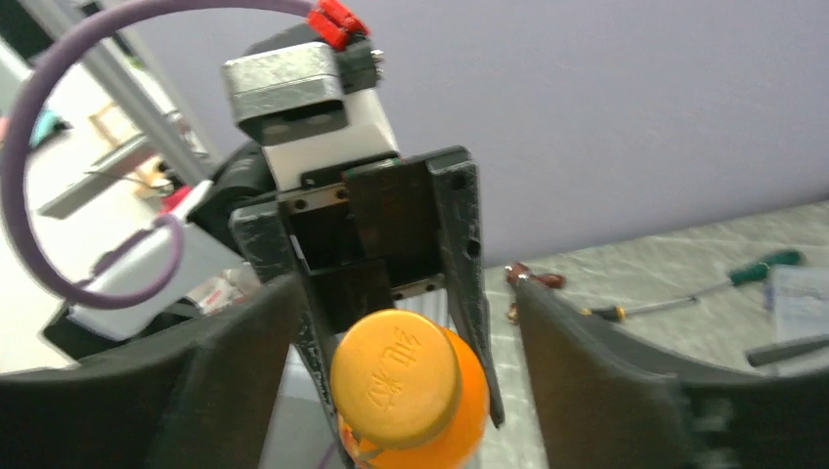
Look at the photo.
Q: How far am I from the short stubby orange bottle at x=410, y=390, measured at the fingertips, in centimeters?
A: 3.7cm.
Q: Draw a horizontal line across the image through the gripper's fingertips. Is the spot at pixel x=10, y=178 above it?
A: Yes.
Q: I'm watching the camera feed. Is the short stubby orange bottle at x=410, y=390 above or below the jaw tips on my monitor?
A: Below.
